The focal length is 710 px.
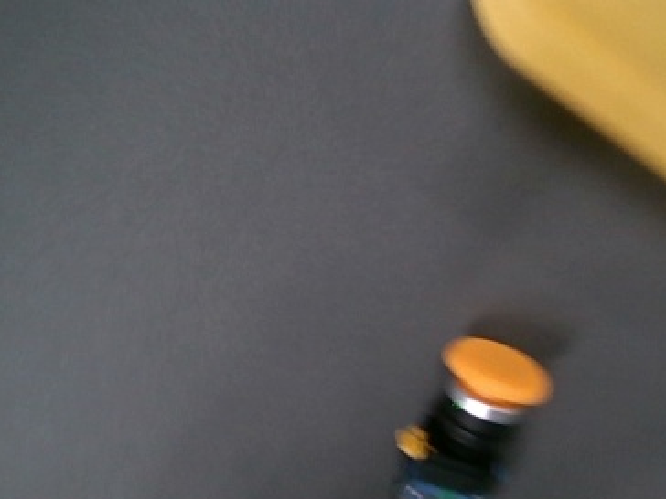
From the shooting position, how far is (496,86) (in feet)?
0.813

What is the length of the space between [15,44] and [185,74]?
0.059 metres

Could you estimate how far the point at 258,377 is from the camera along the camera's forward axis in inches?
11.12

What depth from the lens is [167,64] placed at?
259 mm

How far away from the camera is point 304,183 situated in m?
0.263

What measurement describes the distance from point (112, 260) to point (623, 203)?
0.191 m

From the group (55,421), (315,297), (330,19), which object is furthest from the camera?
(55,421)

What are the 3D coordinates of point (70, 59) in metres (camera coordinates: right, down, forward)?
(-0.090, -0.065, 0.262)

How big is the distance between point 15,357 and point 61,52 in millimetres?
120

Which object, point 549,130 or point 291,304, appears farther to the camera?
point 291,304

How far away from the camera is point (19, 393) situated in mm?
295

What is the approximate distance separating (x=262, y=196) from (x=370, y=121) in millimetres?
48

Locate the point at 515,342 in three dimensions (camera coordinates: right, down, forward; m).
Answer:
(0.071, 0.036, 0.268)

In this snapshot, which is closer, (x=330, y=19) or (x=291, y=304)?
(x=330, y=19)

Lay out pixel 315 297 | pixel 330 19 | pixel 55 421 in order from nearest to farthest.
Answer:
pixel 330 19 → pixel 315 297 → pixel 55 421

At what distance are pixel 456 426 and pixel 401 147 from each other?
0.102 meters

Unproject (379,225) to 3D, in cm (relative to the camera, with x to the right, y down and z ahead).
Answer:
(1.8, -0.8, 26.4)

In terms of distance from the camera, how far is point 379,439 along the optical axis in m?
0.284

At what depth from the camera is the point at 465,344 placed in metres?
0.253

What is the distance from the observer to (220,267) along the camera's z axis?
274mm

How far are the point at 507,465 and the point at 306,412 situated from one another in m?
0.086

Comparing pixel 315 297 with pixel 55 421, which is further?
pixel 55 421

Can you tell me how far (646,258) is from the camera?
0.839 feet
